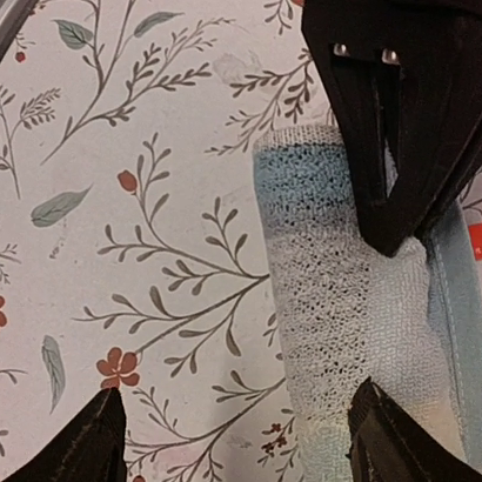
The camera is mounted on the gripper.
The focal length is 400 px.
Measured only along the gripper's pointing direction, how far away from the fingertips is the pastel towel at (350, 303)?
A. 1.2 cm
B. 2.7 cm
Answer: B. 2.7 cm
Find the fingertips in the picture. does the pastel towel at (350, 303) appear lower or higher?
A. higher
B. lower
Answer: A. higher
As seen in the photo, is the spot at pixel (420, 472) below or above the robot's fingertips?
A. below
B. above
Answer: A. below
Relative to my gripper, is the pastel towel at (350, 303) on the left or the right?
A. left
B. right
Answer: B. right
